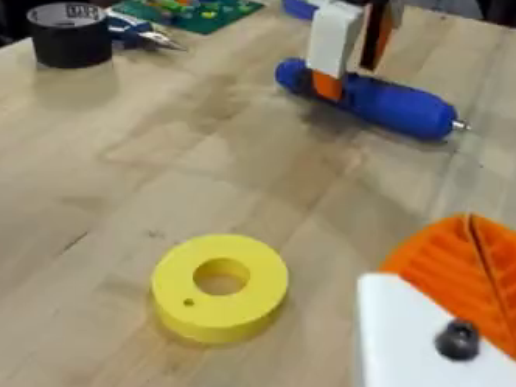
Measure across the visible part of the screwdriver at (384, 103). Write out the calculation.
Real size ≈ 21.9 cm
Edges: (275, 70), (467, 129)
Size in pixels = √((467 - 275)² + (129 - 70)²) = 201 px
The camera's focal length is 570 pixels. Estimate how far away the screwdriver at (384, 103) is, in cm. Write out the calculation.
Distance from the camera = focal length × real size / size in pixels = 570 × 21.9 / 201 = 62.1 cm
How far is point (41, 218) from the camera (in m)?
0.43
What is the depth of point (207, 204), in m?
0.47
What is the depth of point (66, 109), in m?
0.57
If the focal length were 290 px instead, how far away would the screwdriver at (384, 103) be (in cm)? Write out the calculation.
Distance from the camera = focal length × real size / size in pixels = 290 × 21.9 / 201 = 31.6 cm
